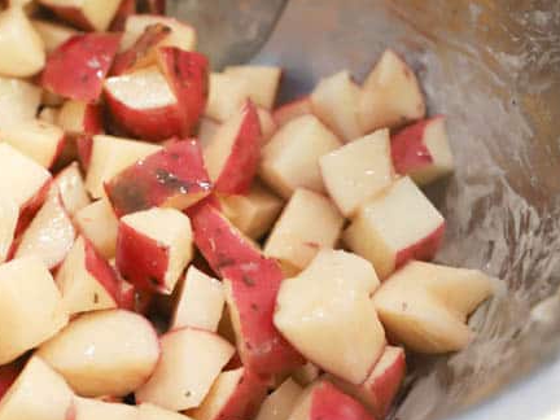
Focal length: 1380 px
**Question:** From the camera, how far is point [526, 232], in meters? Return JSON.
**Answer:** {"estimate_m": 0.314}

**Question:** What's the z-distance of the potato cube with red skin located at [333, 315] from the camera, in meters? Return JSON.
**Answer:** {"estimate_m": 0.299}

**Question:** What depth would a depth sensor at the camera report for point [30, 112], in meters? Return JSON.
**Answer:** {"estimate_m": 0.365}

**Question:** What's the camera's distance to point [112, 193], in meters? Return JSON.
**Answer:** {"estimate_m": 0.332}

